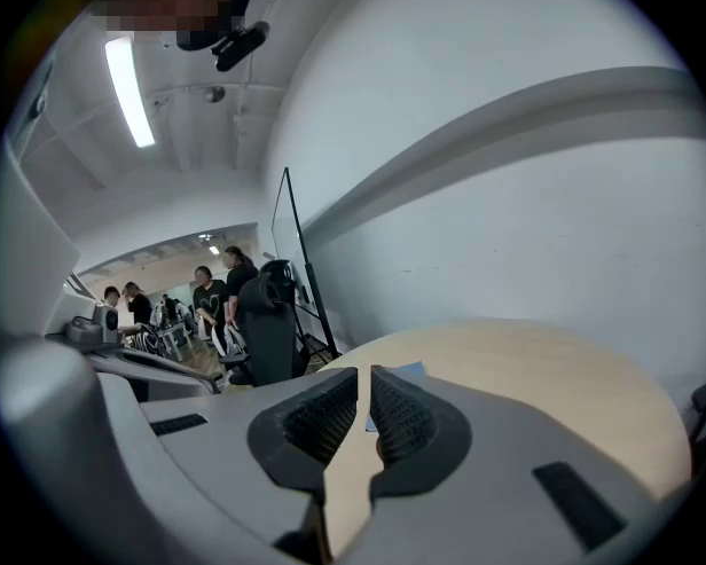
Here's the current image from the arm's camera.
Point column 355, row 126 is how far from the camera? 74.5cm
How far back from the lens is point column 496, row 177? 45.6cm
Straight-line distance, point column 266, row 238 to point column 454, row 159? 318.1cm
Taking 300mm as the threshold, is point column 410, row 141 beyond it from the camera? yep
